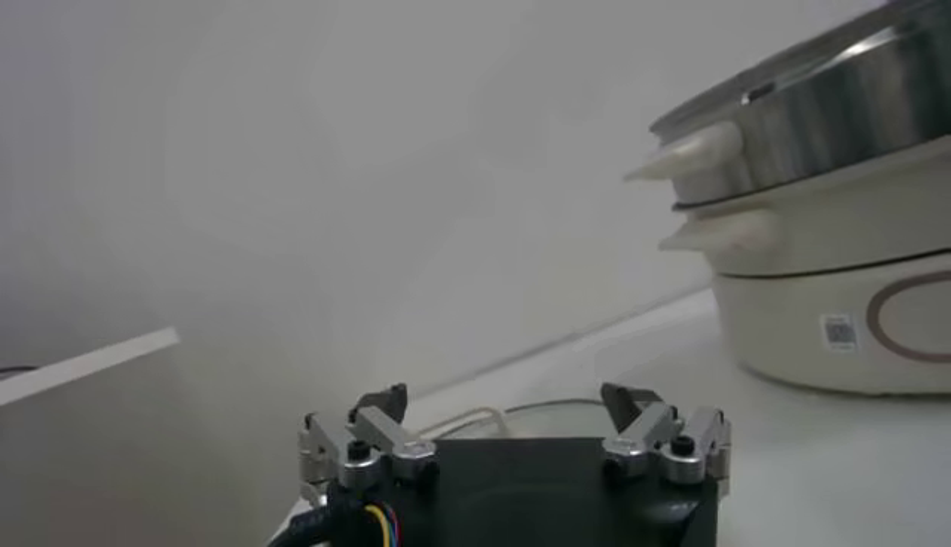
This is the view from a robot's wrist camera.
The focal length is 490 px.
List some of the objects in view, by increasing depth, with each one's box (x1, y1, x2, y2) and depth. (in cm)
white electric cooker: [629, 0, 951, 394], 27.4 cm
white strip: [0, 327, 180, 406], 39.2 cm
white strip: [403, 288, 718, 428], 60.0 cm

